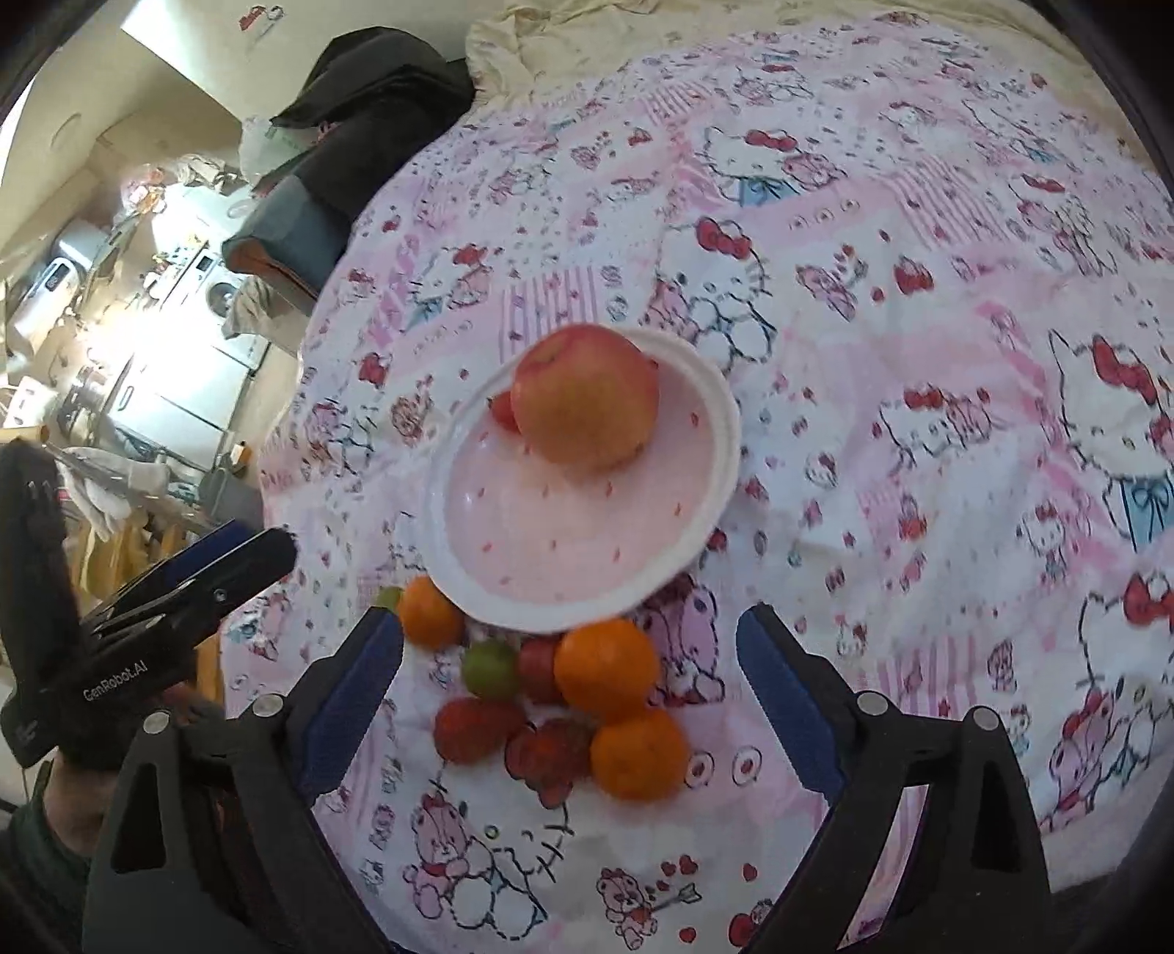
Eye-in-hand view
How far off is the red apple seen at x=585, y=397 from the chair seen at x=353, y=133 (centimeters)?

91.5 centimeters

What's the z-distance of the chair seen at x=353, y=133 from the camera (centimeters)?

63.1 centimeters

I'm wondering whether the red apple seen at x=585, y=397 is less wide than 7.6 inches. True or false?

true

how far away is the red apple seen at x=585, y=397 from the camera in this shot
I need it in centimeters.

21.7 centimeters

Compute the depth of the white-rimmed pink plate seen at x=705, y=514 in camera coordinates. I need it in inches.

7.9 inches

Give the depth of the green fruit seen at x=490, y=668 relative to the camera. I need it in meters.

0.206 meters

